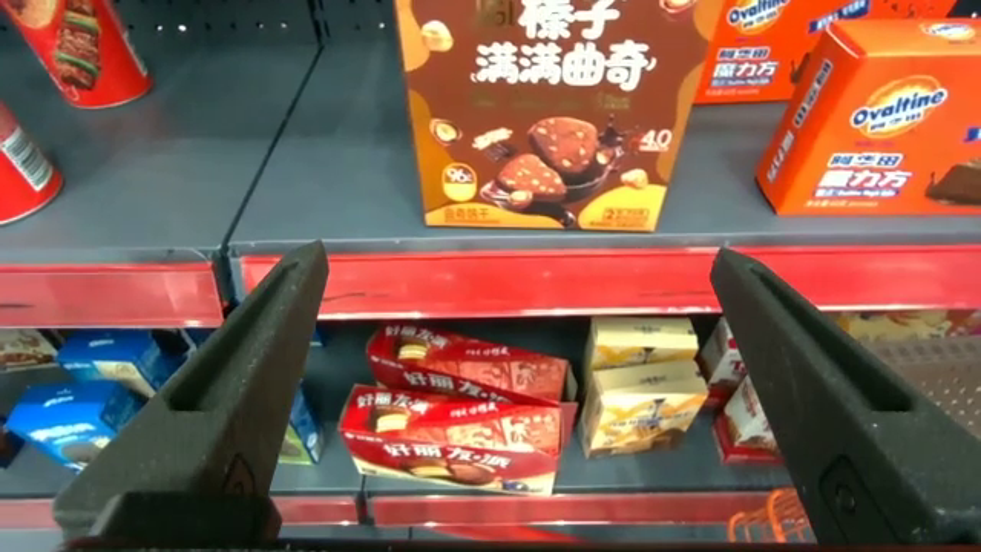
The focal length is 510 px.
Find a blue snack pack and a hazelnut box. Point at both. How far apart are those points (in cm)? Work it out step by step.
Blue snack pack: pixel (69, 416), depth: about 53.2 cm
Hazelnut box: pixel (445, 439), depth: about 52.8 cm
Gap in the image plane: about 40.0 cm
Depth gap = 53.2 - 52.8 = 0.4 cm
Straight-line distance = sqrt(gap in the image plane^2 + depth gap^2) = sqrt(40.0^2 + 0.4^2) = 40.0 cm
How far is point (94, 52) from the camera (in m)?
0.39
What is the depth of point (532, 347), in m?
0.64
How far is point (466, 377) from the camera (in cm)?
56.2
